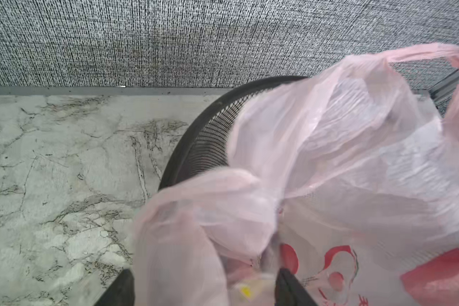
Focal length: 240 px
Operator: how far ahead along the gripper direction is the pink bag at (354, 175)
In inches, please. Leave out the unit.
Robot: 4.5
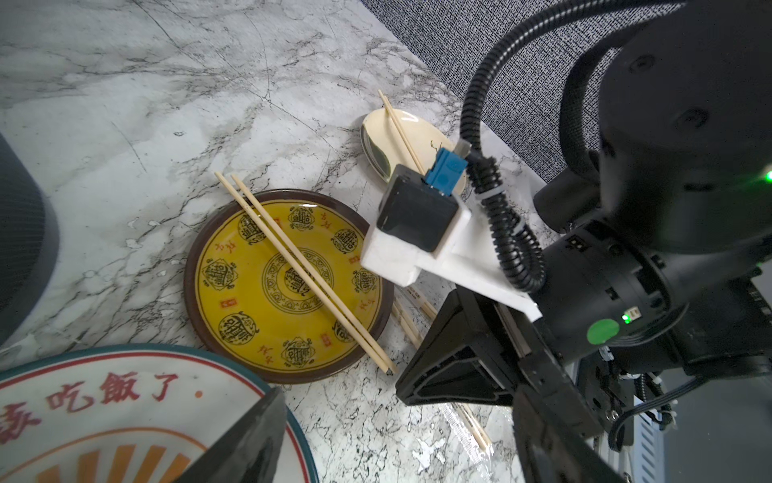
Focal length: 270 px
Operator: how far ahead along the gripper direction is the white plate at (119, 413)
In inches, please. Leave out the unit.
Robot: 0.9
